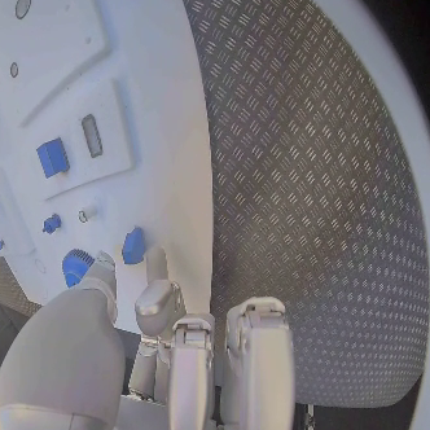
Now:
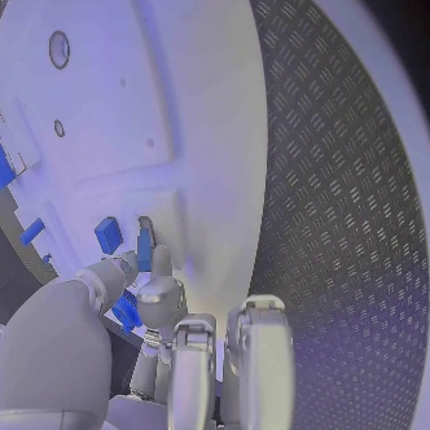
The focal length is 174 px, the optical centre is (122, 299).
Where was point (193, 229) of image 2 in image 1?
[138, 115]
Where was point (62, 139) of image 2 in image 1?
[17, 80]
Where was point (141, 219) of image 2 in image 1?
[85, 122]
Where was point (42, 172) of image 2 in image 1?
out of view
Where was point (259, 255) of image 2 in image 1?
[214, 123]
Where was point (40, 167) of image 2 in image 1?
out of view
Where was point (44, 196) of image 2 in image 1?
out of view
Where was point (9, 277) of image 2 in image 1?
out of view
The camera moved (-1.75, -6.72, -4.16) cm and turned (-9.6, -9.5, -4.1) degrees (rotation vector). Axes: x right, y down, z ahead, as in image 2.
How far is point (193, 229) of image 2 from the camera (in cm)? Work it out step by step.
Match in image 1: (138, 115)
Lens distortion: too large to triangulate
Estimated depth ≈ 10.8 cm
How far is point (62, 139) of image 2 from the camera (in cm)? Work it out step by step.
Match in image 1: (17, 80)
Lens distortion: too large to triangulate
Estimated depth ≈ 11.5 cm
